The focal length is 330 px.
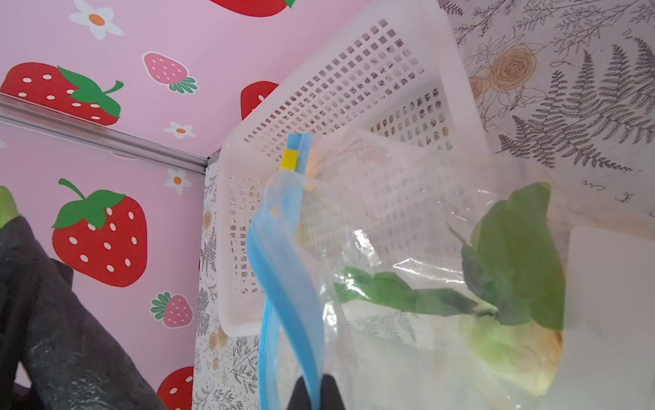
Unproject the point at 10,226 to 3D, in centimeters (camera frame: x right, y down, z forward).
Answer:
(-15.4, 1.0, 15.3)

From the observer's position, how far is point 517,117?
1.019ft

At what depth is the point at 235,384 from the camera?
539 millimetres

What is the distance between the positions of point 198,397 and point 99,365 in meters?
0.567

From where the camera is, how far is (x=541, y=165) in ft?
0.946

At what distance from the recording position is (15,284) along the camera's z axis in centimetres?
14.1

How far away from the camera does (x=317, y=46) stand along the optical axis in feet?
1.626

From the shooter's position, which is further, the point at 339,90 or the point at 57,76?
the point at 57,76

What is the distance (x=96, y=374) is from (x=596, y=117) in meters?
0.368

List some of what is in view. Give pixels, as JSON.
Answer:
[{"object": "yellow slider", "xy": [289, 159]}, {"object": "light-blue zipper", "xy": [284, 249]}]

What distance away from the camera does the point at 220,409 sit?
56.0cm

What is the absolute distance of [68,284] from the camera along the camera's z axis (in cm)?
16.1

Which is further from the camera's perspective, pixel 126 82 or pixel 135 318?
pixel 135 318

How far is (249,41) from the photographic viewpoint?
48.5 centimetres

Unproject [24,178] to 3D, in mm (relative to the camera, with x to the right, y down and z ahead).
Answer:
(-548, -45, 570)

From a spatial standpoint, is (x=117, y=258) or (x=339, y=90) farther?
(x=117, y=258)

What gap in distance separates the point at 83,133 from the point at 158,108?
0.557ft

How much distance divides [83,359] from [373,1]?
0.344 metres
